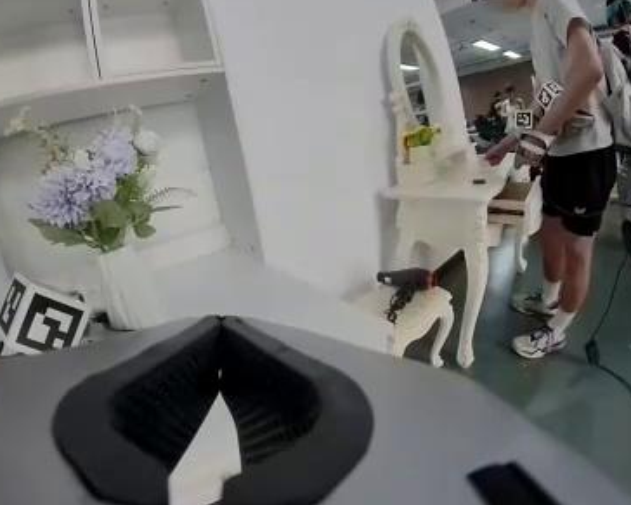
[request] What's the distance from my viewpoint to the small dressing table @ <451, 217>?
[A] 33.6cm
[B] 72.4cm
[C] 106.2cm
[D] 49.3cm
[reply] [C]
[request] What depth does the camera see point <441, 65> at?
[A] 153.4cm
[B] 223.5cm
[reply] [A]
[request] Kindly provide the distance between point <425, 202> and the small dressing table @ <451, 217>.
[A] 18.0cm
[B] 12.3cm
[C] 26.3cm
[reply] [B]
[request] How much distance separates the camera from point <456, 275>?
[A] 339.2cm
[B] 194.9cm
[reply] [B]
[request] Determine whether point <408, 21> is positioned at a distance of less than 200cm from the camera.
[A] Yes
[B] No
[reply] [A]
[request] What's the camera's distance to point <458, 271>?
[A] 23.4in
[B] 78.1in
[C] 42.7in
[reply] [B]
